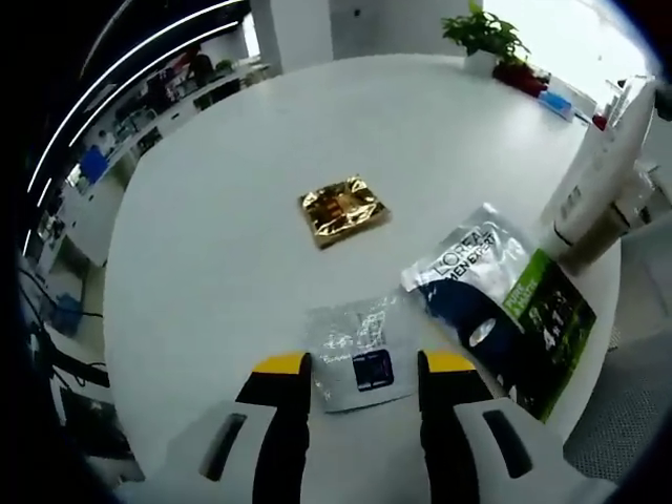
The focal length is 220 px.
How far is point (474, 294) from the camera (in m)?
0.132
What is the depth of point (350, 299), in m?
0.142
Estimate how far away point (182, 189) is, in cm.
24.3
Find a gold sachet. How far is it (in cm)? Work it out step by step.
Location: (341, 209)
Edge pixels: (309, 223), (374, 195)
Apparent span = √((374 − 309)² + (223 − 195)²) = 71 px
Actual span ≈ 6.2 cm
Distance from the camera = focal length × actual span ÷ apparent span = 220 × 6.2 ÷ 71 = 19.2 cm
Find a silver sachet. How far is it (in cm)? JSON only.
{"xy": [355, 351], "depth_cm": 12.4}
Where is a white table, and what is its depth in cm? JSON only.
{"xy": [210, 243], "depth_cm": 17.9}
